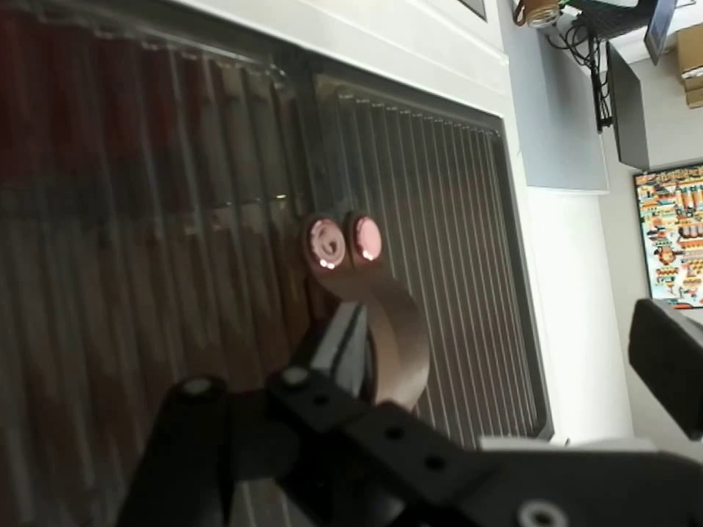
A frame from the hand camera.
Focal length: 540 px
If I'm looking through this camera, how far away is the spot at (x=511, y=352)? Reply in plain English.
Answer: 31.1 centimeters from the camera.
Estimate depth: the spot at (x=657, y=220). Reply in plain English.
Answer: It's roughly 234.0 centimeters from the lens.
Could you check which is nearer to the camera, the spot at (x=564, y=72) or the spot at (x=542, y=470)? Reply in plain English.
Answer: The spot at (x=542, y=470) sits closer.
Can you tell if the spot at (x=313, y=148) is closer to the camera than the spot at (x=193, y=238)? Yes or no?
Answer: no
